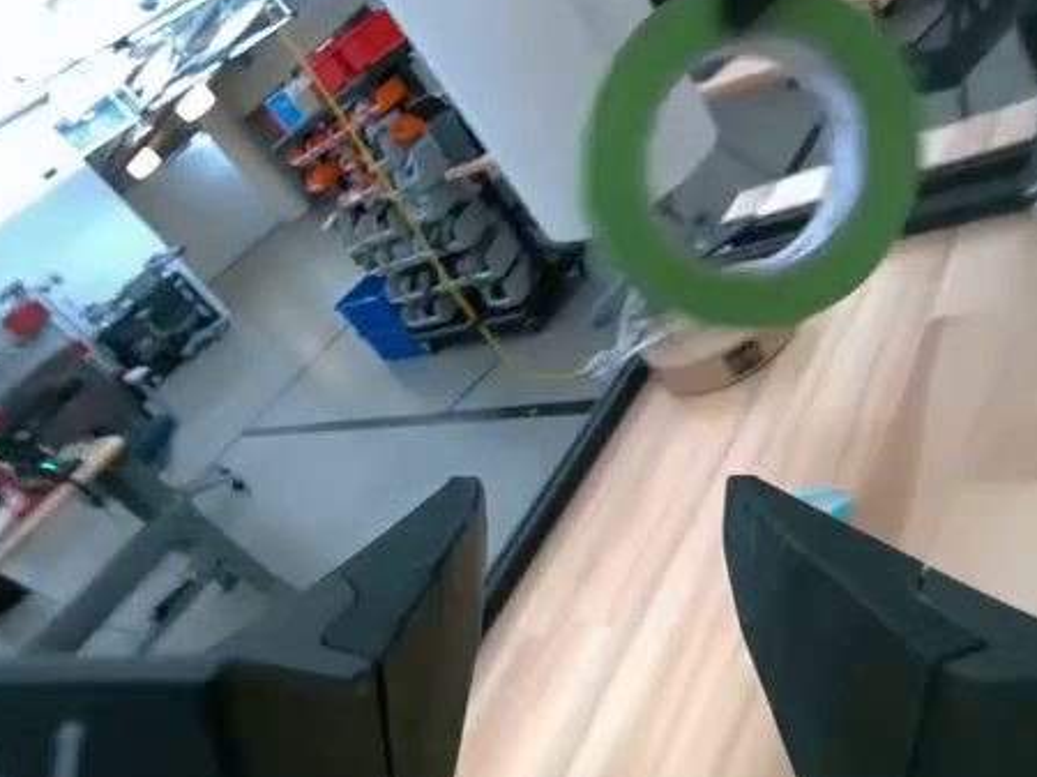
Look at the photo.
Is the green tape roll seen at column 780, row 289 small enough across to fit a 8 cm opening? no
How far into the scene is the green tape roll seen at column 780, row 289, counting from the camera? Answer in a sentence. The distance from the camera to the green tape roll seen at column 780, row 289 is 10.4 in.
